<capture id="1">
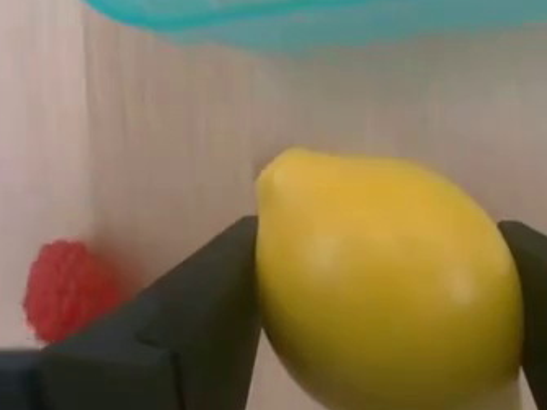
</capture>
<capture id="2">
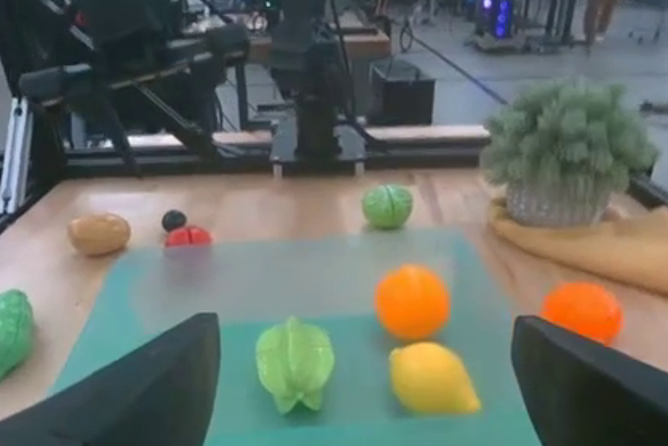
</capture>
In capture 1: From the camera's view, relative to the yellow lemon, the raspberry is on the left.
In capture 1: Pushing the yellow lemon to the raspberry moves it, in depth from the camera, farther
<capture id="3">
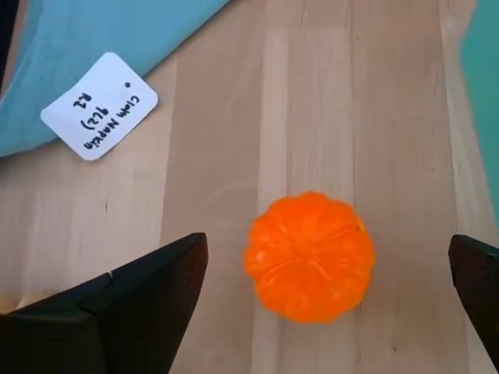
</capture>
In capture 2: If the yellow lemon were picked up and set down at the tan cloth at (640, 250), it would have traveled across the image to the right.
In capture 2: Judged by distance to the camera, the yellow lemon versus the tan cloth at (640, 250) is closer.
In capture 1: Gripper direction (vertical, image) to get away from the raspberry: up.
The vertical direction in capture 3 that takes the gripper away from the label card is down.
